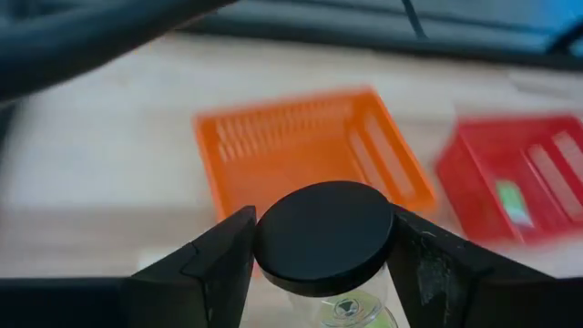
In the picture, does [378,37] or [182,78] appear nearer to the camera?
[182,78]

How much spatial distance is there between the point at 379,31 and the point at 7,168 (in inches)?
15.27

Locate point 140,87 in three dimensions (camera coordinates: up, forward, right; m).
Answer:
(0.074, 0.272, -0.142)

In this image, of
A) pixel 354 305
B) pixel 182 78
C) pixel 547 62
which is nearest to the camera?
pixel 354 305

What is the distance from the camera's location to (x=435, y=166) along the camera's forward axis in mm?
295

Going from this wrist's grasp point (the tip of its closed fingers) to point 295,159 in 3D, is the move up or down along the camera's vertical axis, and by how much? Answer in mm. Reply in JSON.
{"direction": "up", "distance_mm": 25}

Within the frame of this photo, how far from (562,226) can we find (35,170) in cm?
47.2

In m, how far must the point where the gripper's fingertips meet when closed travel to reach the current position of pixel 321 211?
0.012

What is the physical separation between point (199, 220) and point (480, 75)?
0.399m

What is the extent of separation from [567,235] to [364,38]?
275mm

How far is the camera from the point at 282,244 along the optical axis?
0.090 metres

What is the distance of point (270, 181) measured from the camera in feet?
0.831

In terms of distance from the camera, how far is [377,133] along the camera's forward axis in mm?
248

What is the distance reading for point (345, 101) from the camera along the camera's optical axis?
25.1 cm

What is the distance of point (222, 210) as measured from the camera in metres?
0.177

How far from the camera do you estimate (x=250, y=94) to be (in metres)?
0.296

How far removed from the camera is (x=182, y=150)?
9.91 inches

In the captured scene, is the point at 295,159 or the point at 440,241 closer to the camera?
the point at 440,241

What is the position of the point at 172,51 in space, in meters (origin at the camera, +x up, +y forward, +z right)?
(0.118, 0.300, -0.124)

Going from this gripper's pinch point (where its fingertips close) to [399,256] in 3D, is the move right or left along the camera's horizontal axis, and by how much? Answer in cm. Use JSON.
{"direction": "right", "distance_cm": 2.2}

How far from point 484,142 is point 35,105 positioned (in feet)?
1.342

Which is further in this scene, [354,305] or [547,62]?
[547,62]

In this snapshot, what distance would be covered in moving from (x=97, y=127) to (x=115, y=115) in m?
0.018

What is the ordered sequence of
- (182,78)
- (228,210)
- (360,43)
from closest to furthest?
(228,210) < (182,78) < (360,43)

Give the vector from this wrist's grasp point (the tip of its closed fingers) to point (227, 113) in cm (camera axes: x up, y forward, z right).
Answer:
(5.7, 10.2, -5.8)

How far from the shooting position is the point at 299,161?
266mm

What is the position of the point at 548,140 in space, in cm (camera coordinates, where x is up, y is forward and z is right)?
(2.8, 31.0, 27.2)
